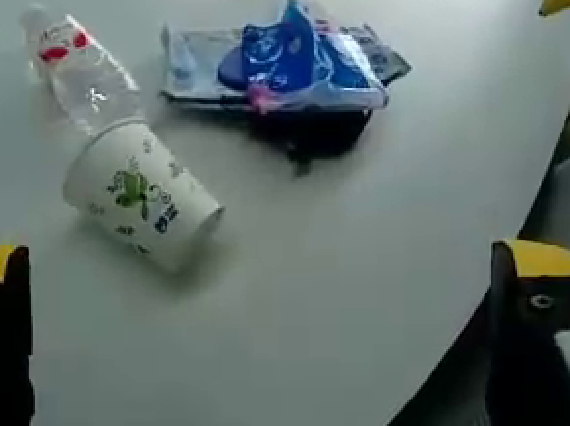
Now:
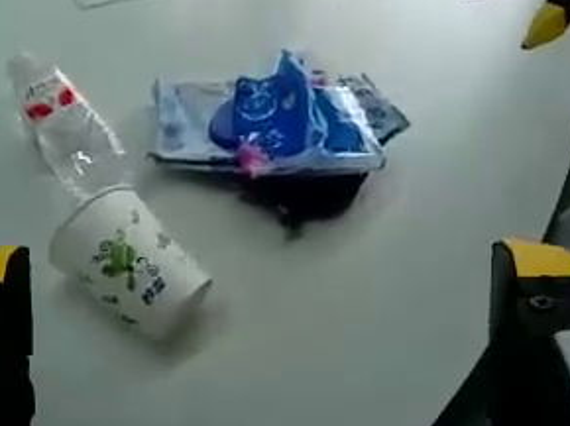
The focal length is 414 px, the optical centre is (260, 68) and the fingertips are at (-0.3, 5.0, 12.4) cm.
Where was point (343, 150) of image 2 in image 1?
[348, 86]
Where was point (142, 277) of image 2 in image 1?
[155, 205]
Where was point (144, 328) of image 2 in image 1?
[157, 258]
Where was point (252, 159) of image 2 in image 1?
[261, 96]
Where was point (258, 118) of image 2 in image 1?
[265, 61]
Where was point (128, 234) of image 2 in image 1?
[141, 164]
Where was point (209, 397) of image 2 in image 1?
[221, 327]
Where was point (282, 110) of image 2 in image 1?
[287, 54]
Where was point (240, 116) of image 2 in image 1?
[248, 60]
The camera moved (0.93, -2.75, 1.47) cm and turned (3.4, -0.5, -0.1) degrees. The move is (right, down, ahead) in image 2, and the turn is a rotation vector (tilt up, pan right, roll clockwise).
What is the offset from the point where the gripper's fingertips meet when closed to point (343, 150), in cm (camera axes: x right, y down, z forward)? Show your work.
In image 1: (348, 86)
Lens distortion: small
With the camera's turn undone = (348, 86) rotated by (-3.4, 0.5, 0.1) degrees = (352, 111)
Parallax in y = 111 − 150 = -39 px
Pixels from centre = 111 − 68 = 43 px
Depth = (focal length × move down − pixels from centre × move ahead) / parallax = (414 × (-2.75) − 43 × 1.47) / (-39) = (-1138.5 − 63.21) / (-39) = -1201.71 / (-39) = 30.8 cm
Right of the camera ≈ 6.3 cm
Down from the camera ≈ 6.3 cm
Offset = (right, down, depth) − fingertips = (6.3, 6.3, 30.8) − (-0.3, 5.0, 12.4) = (6.6, 1.3, 18.4) cm
Would closing now pinch that exact spot? no
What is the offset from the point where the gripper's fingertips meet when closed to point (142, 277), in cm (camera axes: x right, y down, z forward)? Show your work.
In image 1: (155, 205)
Lens distortion: too large to triangulate
Depth by eye ≈ 19.6 cm
Right of the camera ≈ -6.4 cm
Down from the camera ≈ 11.3 cm
Offset = (right, down, depth) − fingertips = (-6.4, 11.3, 19.6) − (-0.3, 5.0, 12.4) = (-6.1, 6.3, 7.2) cm
Would closing now pinch that exact spot? no
